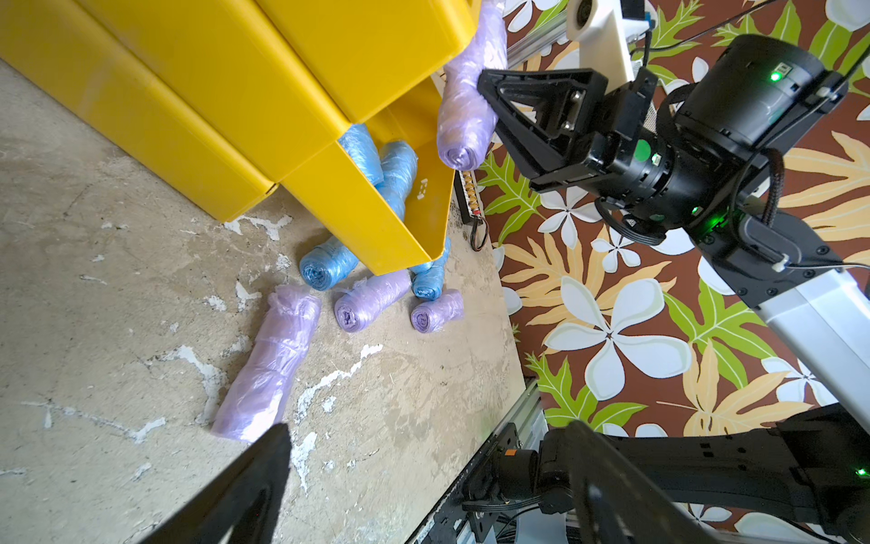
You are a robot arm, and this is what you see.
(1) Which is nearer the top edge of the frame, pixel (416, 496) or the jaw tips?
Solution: the jaw tips
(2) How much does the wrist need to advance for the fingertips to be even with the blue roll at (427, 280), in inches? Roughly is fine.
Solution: around 12 in
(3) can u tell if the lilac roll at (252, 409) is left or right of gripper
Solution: left
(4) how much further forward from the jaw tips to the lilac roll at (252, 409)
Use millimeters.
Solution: around 77 mm
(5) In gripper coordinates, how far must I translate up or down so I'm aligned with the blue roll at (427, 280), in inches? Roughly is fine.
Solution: down by 4 in
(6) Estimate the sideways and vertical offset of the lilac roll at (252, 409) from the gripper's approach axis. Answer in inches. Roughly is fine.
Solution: left by 5 in / down by 3 in
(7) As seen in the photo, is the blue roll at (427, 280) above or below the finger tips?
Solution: above
